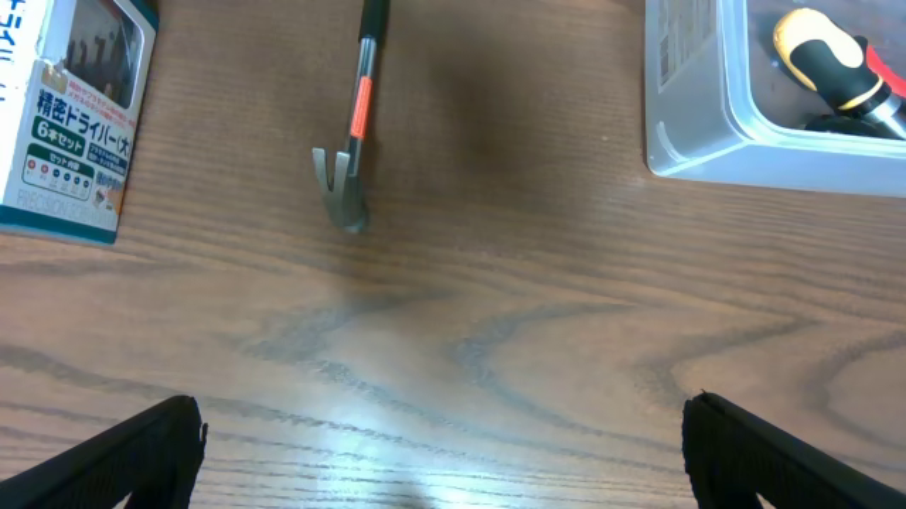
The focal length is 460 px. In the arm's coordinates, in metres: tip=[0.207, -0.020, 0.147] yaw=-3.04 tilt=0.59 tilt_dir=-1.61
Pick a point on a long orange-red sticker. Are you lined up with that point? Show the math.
Long orange-red sticker: pixel (363, 103)
Spot straight below the gripper: (426, 352)
Error right in the image ≈ -0.036 m
Error up in the image ≈ 0.128 m
Image right, in the arm's axes = (cos(yaw), sin(yaw)) = (cos(-3.04), sin(-3.04)) = (-0.995, -0.101)
Image up, in the arm's axes = (-sin(yaw), cos(yaw)) = (0.101, -0.995)
Move = error right * image right + error up * image up = -0.036 * (-0.995, -0.101) + 0.128 * (0.101, -0.995) = (0.049, -0.124) m
New position = tip + move = (0.207, -0.020) + (0.049, -0.124) = (0.256, -0.144) m
Length of the move = sqrt(0.049^2 + (-0.124)^2) = 0.133 m
Lined up (within 0.02 m)? 0.133 >= 0.02, so no
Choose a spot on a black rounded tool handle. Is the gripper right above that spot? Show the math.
Black rounded tool handle: pixel (823, 54)
Spot straight below the gripper: (426, 352)
Error right in the image ≈ 0.221 m
Error up in the image ≈ 0.170 m
Image right, in the arm's axes = (cos(yaw), sin(yaw)) = (cos(-3.04), sin(-3.04)) = (-0.995, -0.101)
Image up, in the arm's axes = (-sin(yaw), cos(yaw)) = (0.101, -0.995)
Move = error right * image right + error up * image up = 0.221 * (-0.995, -0.101) + 0.170 * (0.101, -0.995) = (-0.203, -0.191) m
New position = tip + move = (0.207, -0.020) + (-0.203, -0.191) = (0.004, -0.211) m
Length of the move = sqrt((-0.203)^2 + (-0.191)^2) = 0.279 m
Lined up (within 0.02 m)? 0.279 >= 0.02, so no
